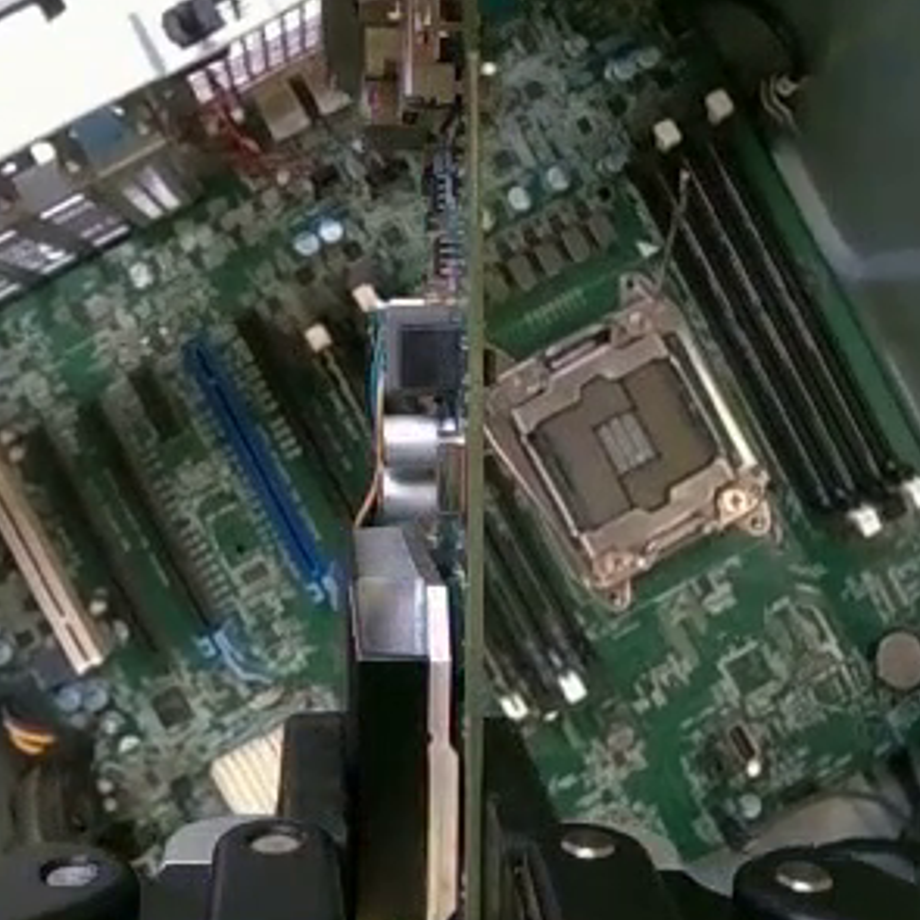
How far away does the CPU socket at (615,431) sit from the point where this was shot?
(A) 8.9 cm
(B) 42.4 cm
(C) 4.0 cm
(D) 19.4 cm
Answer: B
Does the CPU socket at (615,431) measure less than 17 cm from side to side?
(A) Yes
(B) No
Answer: A
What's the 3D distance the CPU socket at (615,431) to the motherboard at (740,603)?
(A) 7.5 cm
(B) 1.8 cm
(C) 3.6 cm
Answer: A
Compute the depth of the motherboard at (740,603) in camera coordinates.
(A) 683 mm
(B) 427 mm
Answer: B
